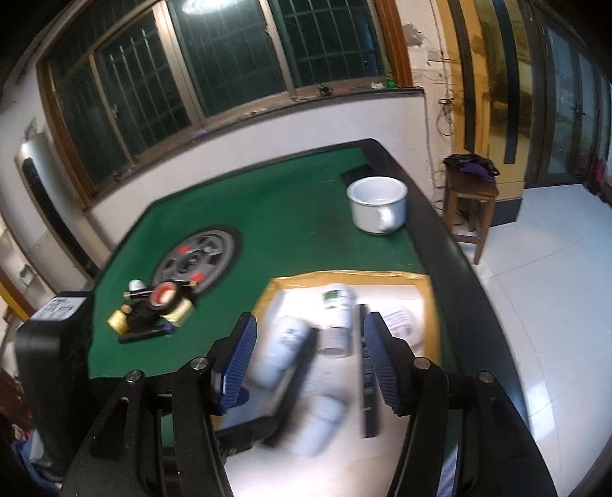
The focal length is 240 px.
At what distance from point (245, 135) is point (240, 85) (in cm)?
37.4

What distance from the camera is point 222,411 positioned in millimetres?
66

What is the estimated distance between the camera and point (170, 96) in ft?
3.659

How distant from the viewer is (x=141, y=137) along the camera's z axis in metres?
1.275

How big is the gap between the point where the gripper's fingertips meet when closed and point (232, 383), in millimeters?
61

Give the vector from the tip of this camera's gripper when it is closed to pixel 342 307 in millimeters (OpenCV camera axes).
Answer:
(36, 15, 112)

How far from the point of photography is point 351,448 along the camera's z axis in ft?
0.517

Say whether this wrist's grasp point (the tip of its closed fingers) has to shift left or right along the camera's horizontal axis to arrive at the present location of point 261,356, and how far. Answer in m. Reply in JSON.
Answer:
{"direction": "left", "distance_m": 0.047}

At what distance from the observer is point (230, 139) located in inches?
47.98

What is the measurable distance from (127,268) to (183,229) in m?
0.198

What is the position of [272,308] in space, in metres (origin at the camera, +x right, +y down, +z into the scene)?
(-0.043, 0.061, 0.287)

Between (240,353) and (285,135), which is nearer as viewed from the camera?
(240,353)

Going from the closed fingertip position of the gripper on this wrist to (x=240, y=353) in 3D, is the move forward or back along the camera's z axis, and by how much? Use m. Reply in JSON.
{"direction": "back", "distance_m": 0.037}

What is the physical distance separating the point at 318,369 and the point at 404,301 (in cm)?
11.8

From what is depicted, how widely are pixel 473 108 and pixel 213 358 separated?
62.60 inches

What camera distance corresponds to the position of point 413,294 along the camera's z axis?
0.239 metres

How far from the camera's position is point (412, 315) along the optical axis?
0.220 metres

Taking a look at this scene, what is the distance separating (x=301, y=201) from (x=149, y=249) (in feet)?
1.392

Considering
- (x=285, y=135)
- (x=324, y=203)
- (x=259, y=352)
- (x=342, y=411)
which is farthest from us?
(x=285, y=135)

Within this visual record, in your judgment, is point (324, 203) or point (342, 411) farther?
point (324, 203)

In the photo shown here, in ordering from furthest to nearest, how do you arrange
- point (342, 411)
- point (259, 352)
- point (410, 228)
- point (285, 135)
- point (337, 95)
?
point (285, 135)
point (337, 95)
point (410, 228)
point (259, 352)
point (342, 411)

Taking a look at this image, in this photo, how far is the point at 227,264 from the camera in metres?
0.395

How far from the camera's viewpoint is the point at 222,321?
30.9cm

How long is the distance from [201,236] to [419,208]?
448mm

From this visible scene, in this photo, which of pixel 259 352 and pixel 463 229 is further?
pixel 463 229

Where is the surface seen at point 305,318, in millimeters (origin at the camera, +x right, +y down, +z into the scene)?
(-2, 70, 269)

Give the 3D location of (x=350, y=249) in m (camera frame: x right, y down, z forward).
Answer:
(0.066, -0.014, 0.351)
